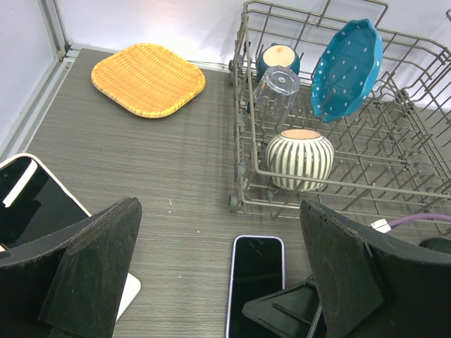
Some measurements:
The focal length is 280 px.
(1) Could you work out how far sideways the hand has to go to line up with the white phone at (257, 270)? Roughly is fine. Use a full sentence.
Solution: The arm's lateral step to align the jaws with the white phone at (257, 270) is 5 centimetres to the right.
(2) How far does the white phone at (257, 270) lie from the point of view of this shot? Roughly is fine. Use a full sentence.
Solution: The camera is separated from the white phone at (257, 270) by 40 centimetres.
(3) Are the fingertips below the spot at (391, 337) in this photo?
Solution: No.
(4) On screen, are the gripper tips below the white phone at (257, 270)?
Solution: No.
